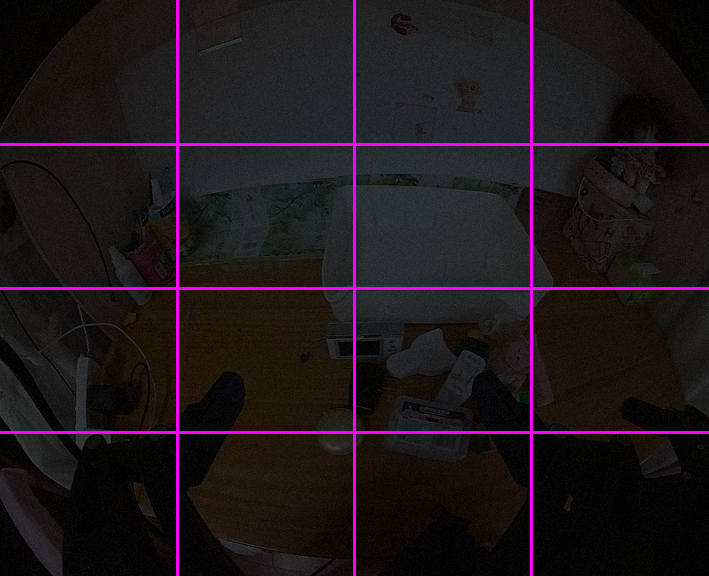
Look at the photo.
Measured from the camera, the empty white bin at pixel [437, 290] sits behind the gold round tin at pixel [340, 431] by 0.042 metres.
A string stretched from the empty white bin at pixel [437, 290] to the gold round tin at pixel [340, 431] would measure 0.190 metres.
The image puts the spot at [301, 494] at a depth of 0.233 metres.
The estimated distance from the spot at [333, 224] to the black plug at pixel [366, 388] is 0.237 metres.
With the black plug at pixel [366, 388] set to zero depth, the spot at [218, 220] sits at 0.234 metres.
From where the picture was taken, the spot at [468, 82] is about 0.308 metres away.
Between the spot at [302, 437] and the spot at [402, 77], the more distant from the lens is the spot at [402, 77].
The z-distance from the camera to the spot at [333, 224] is 0.395 metres.
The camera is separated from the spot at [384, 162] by 0.440 metres.
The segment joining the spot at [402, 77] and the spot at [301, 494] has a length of 0.578 metres.
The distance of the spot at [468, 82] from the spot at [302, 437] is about 0.561 metres.
